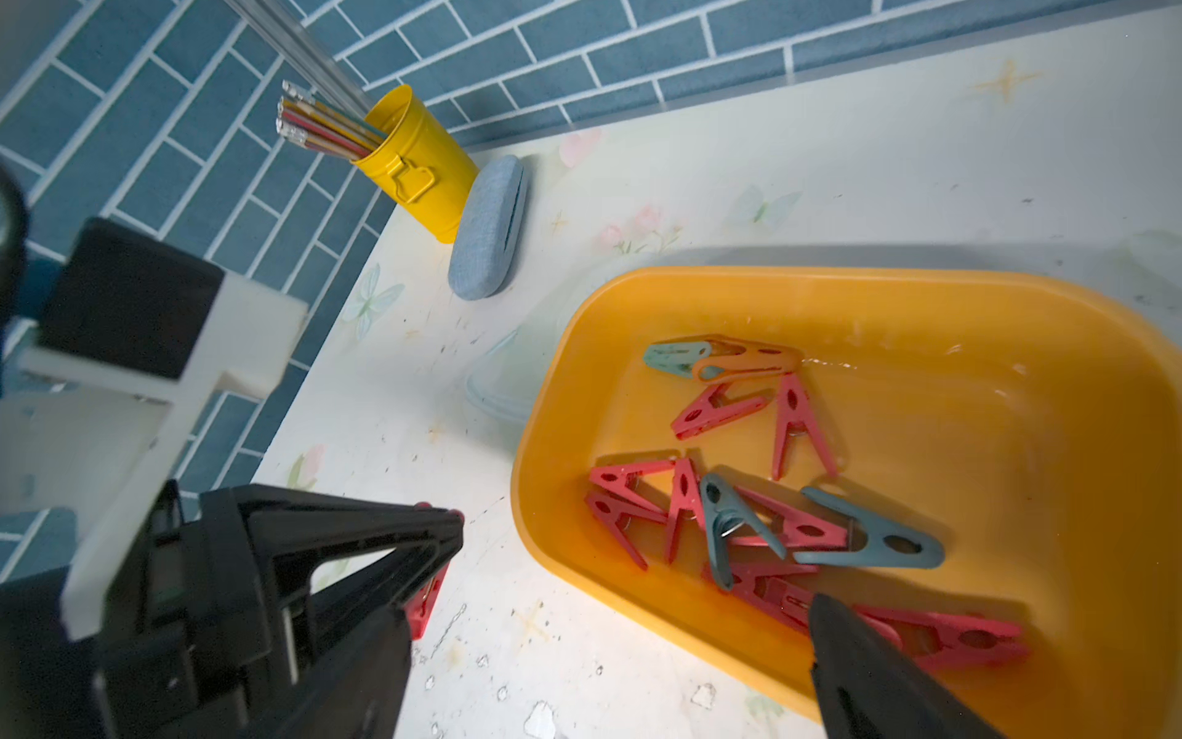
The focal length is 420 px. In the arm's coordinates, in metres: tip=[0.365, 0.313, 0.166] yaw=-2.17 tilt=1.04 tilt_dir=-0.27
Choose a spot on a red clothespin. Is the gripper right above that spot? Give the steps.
Red clothespin: at (794, 414)
Where the gripper would land: (730, 623)
Offset right in the image ≈ 0.047 m
Offset up in the image ≈ 0.096 m
Image right, in the arm's axes = (cos(yaw), sin(yaw)) = (cos(-2.17), sin(-2.17)) = (-0.564, -0.826)
Image up, in the arm's axes = (-sin(yaw), cos(yaw)) = (0.826, -0.564)
Move = offset right · image right + offset up · image up = 0.047 · (-0.564, -0.826) + 0.096 · (0.826, -0.564) = (0.053, -0.093) m
Target = tip + move = (0.365, 0.313) + (0.053, -0.093) = (0.418, 0.220) m
Distance to move = √(0.053² + (-0.093)²) = 0.107 m
Lined up (within 0.02 m)? 0.107 ≥ 0.02, so no
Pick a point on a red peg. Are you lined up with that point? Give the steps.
Red peg: at (609, 509)
Where the gripper would land: (730, 623)
Offset right in the image ≈ -0.069 m
Offset up in the image ≈ 0.058 m
Image right, in the arm's axes = (cos(yaw), sin(yaw)) = (cos(-2.17), sin(-2.17)) = (-0.564, -0.826)
Image up, in the arm's axes = (-sin(yaw), cos(yaw)) = (0.826, -0.564)
Move = offset right · image right + offset up · image up = -0.069 · (-0.564, -0.826) + 0.058 · (0.826, -0.564) = (0.087, 0.024) m
Target = tip + move = (0.365, 0.313) + (0.087, 0.024) = (0.452, 0.337) m
Distance to move = √(0.087² + 0.024²) = 0.090 m
Lined up (within 0.02 m)? 0.090 ≥ 0.02, so no
